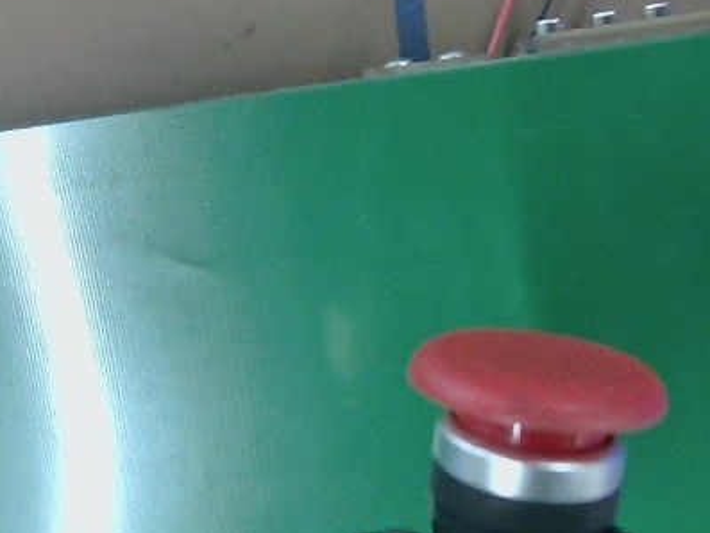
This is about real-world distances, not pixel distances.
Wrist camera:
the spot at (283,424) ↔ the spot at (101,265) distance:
6.6 centimetres
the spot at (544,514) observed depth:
12.4 centimetres
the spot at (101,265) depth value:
23.3 centimetres
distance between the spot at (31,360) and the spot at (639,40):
18.5 centimetres
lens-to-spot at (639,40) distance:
21.1 centimetres
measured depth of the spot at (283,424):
23.3 centimetres
